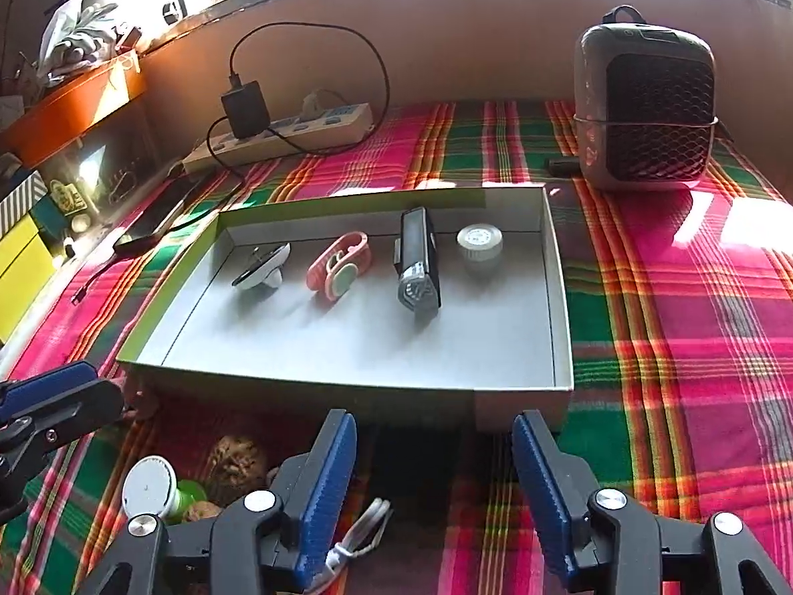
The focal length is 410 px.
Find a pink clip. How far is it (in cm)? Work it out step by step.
Position in the image: (350, 256)
Opposite edges: (315, 291), (367, 239)
Apparent span = √((367 - 315)² + (291 - 239)²) = 74 px
True span ≈ 4.6 cm
Distance from the camera = focal length × true span / apparent span = 410 × 4.6 / 74 = 25.5 cm
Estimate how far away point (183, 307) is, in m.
0.246
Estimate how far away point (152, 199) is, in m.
0.443
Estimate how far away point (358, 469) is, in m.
0.170
